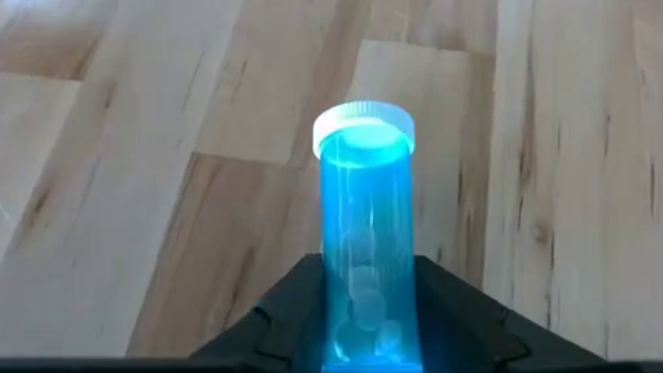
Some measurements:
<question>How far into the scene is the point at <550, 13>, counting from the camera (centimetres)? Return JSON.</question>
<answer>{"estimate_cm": 13.6}</answer>
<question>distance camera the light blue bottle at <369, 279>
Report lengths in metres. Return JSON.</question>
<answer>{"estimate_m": 0.091}</answer>
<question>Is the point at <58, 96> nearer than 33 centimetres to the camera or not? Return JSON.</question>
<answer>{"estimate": true}</answer>
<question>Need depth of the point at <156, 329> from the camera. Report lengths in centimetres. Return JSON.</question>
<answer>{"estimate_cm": 10.5}</answer>
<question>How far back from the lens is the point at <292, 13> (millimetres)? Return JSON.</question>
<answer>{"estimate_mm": 141}</answer>
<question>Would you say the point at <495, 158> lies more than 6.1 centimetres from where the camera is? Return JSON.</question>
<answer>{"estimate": true}</answer>
